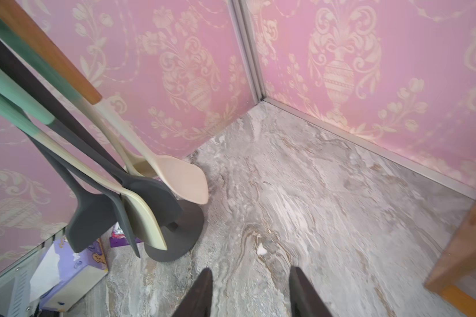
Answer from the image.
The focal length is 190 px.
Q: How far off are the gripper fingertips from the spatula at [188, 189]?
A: 277 mm
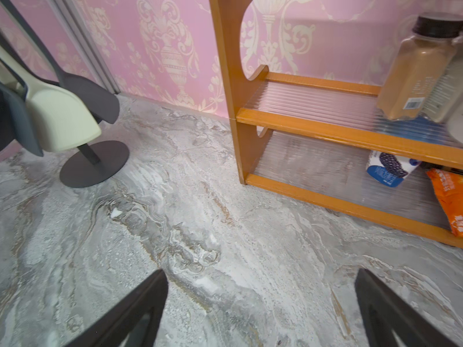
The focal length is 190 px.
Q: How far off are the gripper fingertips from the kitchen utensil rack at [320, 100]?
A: 278 mm
